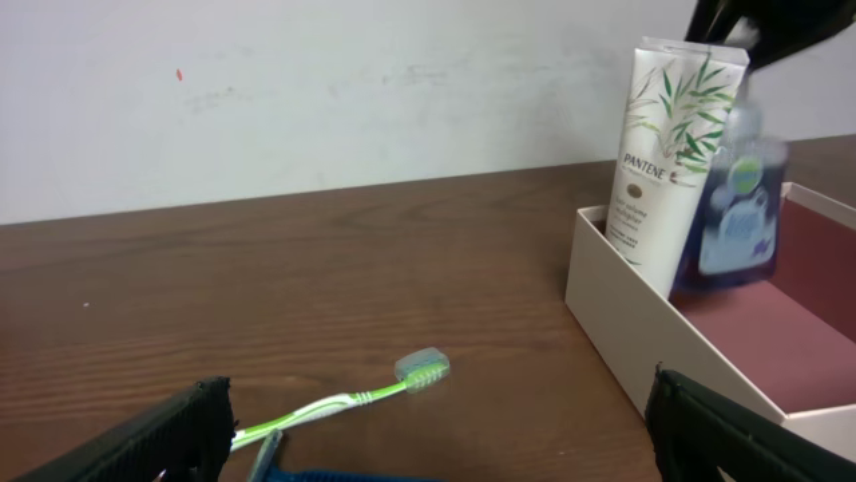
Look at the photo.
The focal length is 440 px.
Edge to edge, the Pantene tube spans 5 cm.
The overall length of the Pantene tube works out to 13 cm.
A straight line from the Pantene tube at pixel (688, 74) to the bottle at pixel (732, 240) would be 13 cm long.
